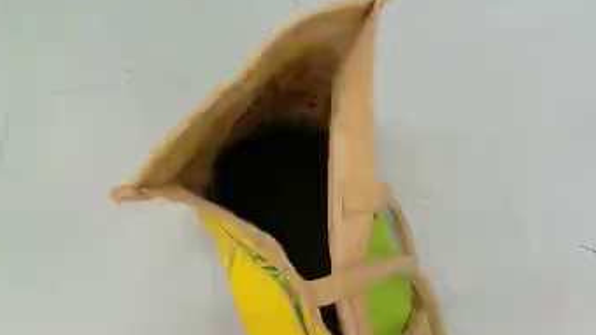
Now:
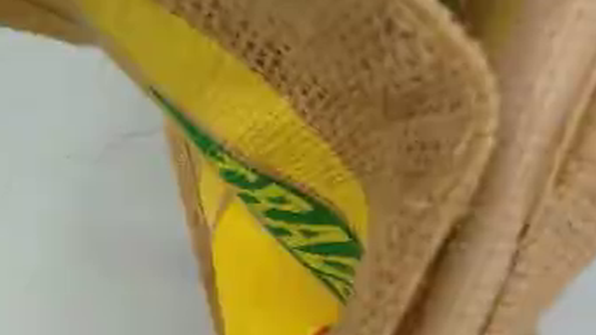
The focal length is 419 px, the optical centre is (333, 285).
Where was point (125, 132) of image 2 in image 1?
[192, 234]
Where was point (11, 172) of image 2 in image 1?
[134, 278]
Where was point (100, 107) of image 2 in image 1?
[175, 224]
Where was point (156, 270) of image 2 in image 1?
[232, 311]
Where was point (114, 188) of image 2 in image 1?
[195, 268]
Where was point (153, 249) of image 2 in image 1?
[226, 298]
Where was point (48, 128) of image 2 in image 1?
[148, 246]
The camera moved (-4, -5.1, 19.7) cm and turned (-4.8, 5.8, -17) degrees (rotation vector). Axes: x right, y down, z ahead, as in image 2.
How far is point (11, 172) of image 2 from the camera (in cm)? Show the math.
In image 1: (134, 278)
Lens distortion: small
Corrected for the turn = (134, 278) rotated by (4.8, -5.8, 17) degrees = (94, 173)
Parallax in x = 94 - 11 = 83 px
Pixels from centre = 94 - 333 = -239 px
Depth = (focal length × move right - pixels from centre × move ahead) / parallax = (419 × (-4) - (-239) × 19.7) / 83 = (-1676 - (-4708.3)) / 83 = 3032.3 / 83 = 36.5 cm
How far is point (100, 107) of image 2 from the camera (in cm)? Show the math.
In image 1: (175, 224)
Lens distortion: small
Corrected for the turn = (175, 224) rotated by (4.8, -5.8, 17) degrees = (153, 131)
Parallax in x = 153 - 100 = 53 px
Pixels from centre = 153 - 333 = -180 px
Depth = (focal length × move right - pixels from centre × move ahead) / parallax = (419 × (-4) - (-180) × 19.7) / 53 = (-1676 - (-3546)) / 53 = 1870 / 53 = 35.3 cm
